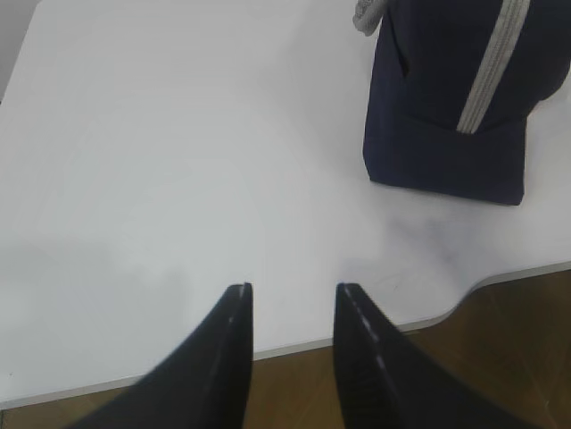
What's the distance from my viewpoint to the surface at (564,248)? Roughly is fine. Reply in plain English. The surface at (564,248) sits 15 inches from the camera.
What's the camera depth reading for the surface at (409,370)? Roughly is fine. Reply in plain English. Measured from the camera, the surface at (409,370) is 3 inches away.
Assess if the surface at (331,137) is at a larger distance from the camera than the lunch bag seen at (451,89). Yes.
